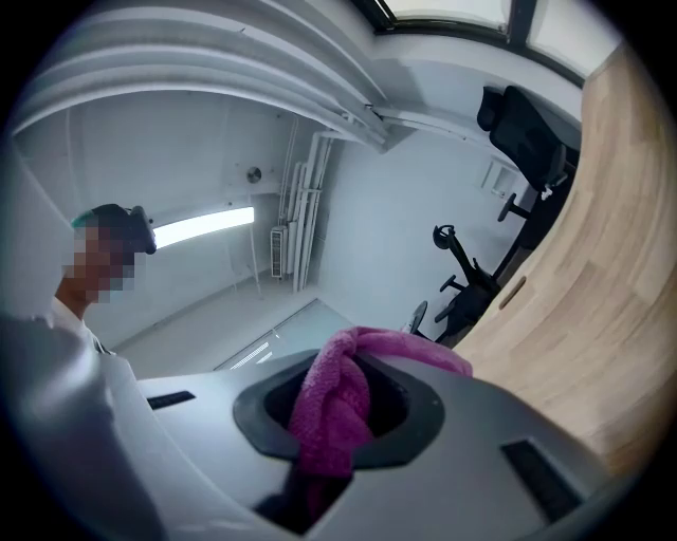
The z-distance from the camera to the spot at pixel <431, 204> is 5 feet.
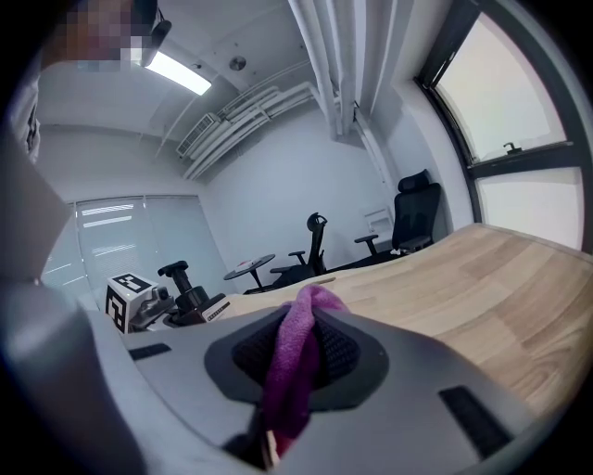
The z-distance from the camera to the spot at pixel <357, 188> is 6 feet.
